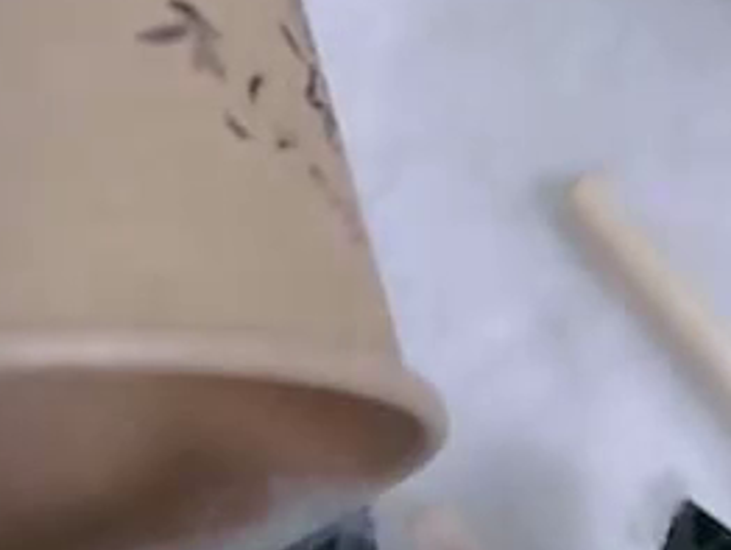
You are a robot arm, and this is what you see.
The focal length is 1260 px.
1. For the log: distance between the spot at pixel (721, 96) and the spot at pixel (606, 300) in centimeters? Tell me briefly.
About 2.8 cm, straight-line.
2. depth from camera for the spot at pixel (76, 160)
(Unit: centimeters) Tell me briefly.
Looks like 8.4 cm.
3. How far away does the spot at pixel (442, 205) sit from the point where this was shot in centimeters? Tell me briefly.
The spot at pixel (442, 205) sits about 15.1 cm away.
